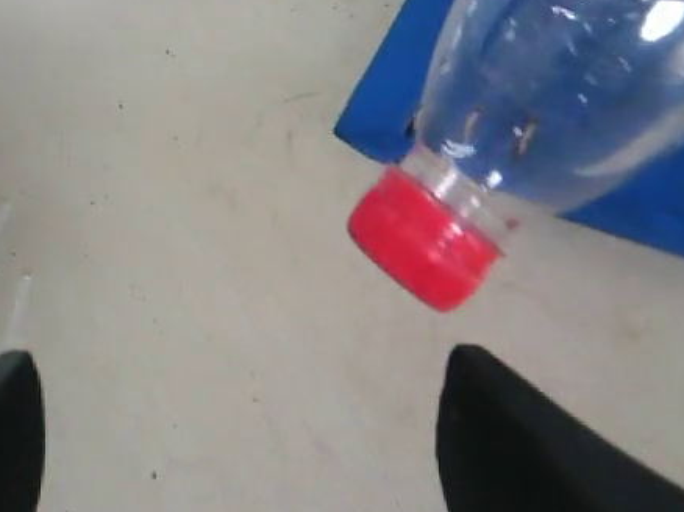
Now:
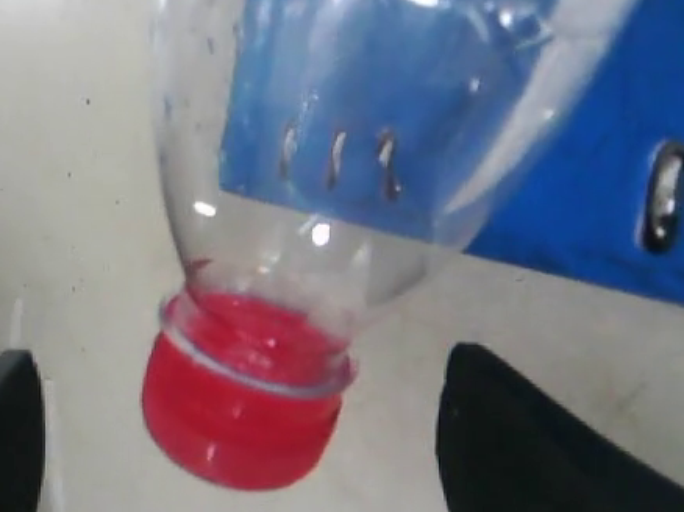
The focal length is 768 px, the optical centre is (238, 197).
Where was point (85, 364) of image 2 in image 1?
[83, 268]
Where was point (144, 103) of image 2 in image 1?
[238, 66]
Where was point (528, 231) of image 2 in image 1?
[621, 196]
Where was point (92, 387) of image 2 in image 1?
[87, 288]
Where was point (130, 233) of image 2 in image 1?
[183, 166]
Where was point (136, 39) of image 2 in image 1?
[248, 15]
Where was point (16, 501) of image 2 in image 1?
on the gripper
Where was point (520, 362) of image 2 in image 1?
[555, 301]
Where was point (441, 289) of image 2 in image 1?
[502, 246]
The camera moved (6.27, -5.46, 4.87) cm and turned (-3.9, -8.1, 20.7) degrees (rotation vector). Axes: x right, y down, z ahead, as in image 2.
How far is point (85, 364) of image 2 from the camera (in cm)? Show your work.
Same point in image 1: (83, 268)
Lens distortion: small
Corrected for the turn = (83, 268) rotated by (3.9, 8.1, -20.7) degrees = (217, 246)
Parallax in x = 217 - 85 = 132 px
Pixels from centre = 217 - 238 = -21 px
Depth = (focal length * move right - pixels from centre * move ahead) / parallax = (768 * 6.27 - (-21) * 4.87) / 132 = (4815.36 - (-102.27)) / 132 = 4917.63 / 132 = 37.3 cm
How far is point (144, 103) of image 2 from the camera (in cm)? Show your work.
Same point in image 1: (238, 66)
Lens distortion: small
Corrected for the turn = (238, 66) rotated by (3.9, 8.1, -20.7) degrees = (289, 1)
Parallax in x = 289 - 144 = 145 px
Pixels from centre = 289 - 238 = 51 px
Depth = (focal length * move right - pixels from centre * move ahead) / parallax = (768 * 6.27 - 51 * 4.87) / 145 = (4815.36 - 248.37) / 145 = 4566.99 / 145 = 31.5 cm
